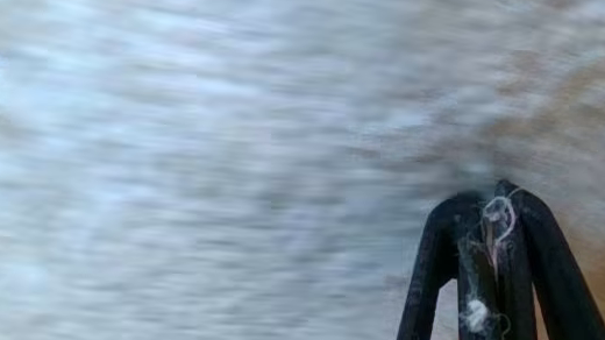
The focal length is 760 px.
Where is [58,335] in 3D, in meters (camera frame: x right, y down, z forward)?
(-0.066, 0.046, 0.217)

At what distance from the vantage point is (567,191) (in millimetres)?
201

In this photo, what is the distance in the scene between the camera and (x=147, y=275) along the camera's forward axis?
0.663 ft

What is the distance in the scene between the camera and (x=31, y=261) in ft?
0.666

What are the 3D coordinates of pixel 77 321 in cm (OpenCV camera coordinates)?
(-6.0, 4.2, 21.5)

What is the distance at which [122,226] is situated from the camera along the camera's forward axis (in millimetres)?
196

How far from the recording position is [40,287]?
0.207 m

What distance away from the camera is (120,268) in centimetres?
20.3

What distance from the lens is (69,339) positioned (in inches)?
8.59

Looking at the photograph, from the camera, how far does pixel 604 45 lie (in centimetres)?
16.8

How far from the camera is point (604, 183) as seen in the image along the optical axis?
0.203 m
